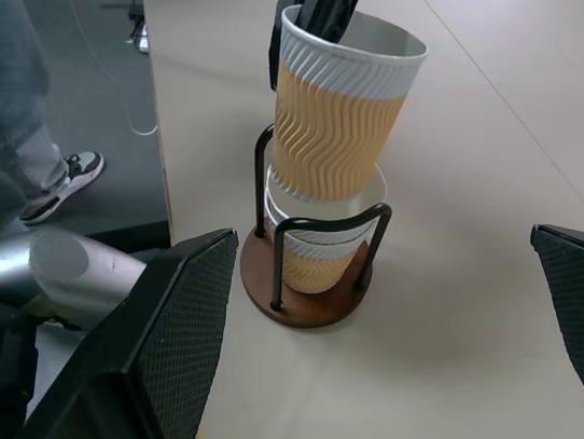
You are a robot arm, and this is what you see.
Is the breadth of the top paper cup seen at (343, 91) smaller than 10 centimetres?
yes
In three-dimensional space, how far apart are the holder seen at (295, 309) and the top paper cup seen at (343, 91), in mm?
Best guess: 188 millimetres.
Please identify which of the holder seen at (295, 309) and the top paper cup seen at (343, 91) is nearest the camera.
The top paper cup is closest.
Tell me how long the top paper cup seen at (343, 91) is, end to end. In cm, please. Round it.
About 10 centimetres, I think.
